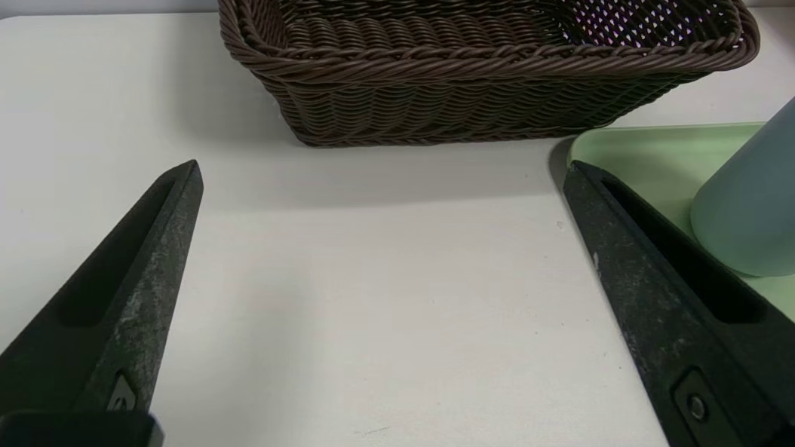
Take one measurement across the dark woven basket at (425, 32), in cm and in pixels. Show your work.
Physical size ≈ 28.5 cm
Edge pixels: (222, 33), (757, 33)
Apparent size = 757 - 222 = 535 px
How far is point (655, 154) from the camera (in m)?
0.33
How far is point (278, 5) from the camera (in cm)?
36.8
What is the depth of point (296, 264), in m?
0.28
